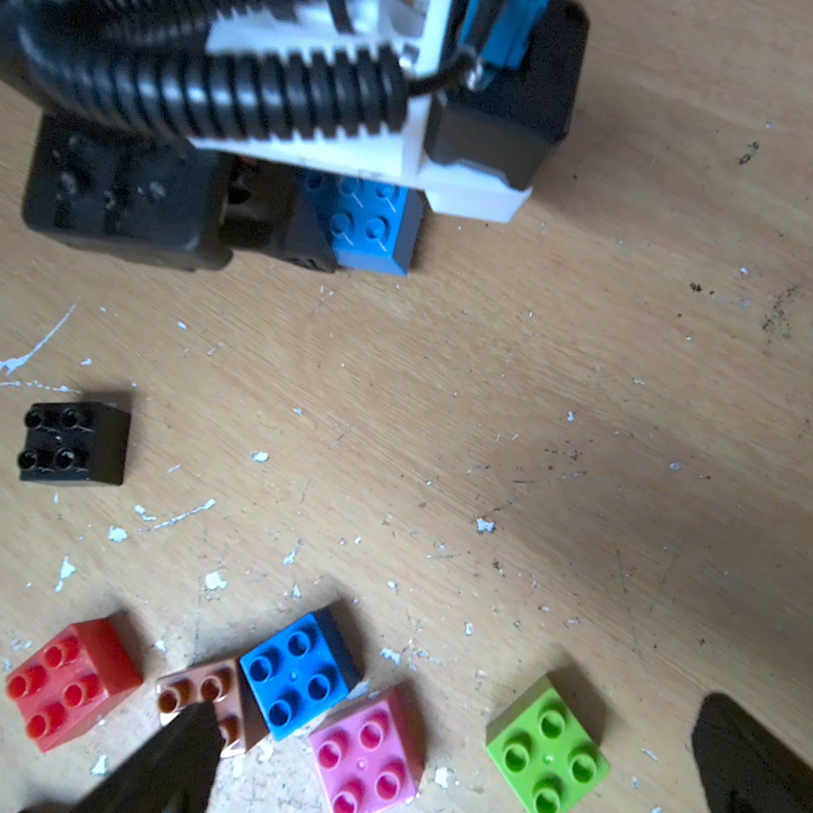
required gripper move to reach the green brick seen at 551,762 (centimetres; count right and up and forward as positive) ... +3.6, -8.2, +4.5
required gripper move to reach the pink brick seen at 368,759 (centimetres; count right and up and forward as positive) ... -2.8, -8.5, +4.8
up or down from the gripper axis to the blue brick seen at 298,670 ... down
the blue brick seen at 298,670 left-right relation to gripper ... left
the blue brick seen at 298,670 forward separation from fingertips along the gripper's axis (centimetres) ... 6.7
